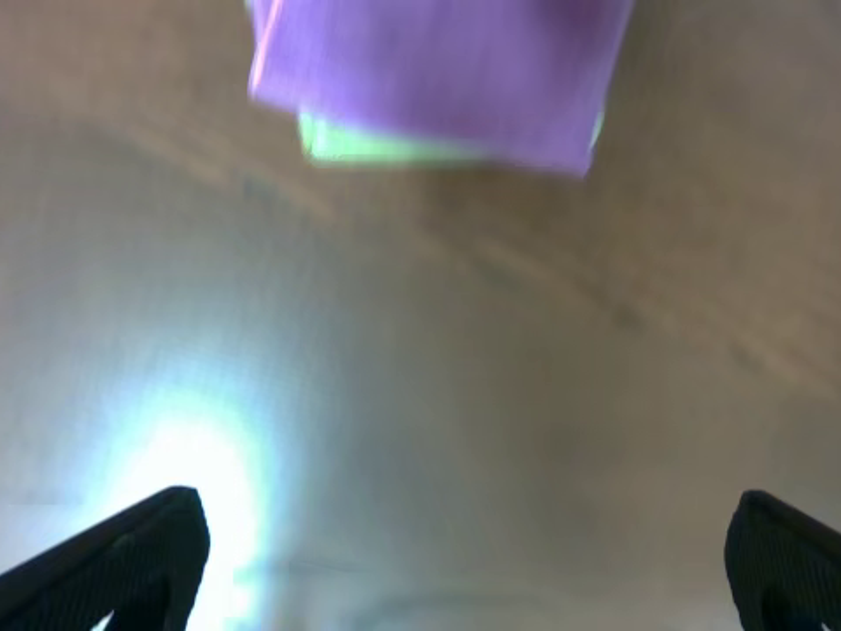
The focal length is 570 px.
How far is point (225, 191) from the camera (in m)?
0.29
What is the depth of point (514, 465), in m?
0.34
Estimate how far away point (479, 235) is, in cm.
32.1
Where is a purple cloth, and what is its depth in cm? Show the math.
Pixel: (479, 72)
Endpoints: (251, 86), (607, 86)
Size in the image = 607 - 251 = 356 px
Physical size ≈ 16.1 cm
Depth = focal length · physical size / size in the image = 570 · 16.1 / 356 = 25.8 cm
